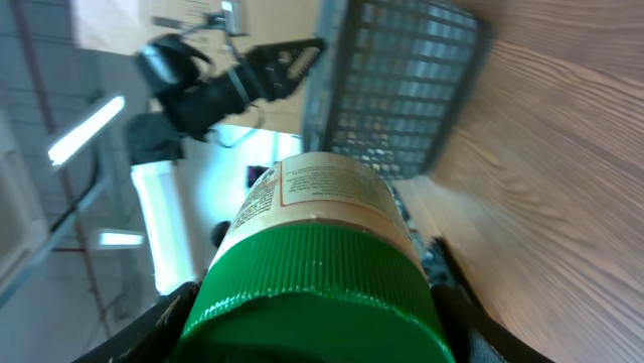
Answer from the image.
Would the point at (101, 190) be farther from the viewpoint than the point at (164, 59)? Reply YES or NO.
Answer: YES.
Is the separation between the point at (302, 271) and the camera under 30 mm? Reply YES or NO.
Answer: NO.
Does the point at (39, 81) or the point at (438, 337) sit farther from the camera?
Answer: point at (39, 81)
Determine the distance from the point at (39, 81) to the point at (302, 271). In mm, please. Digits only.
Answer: 5173
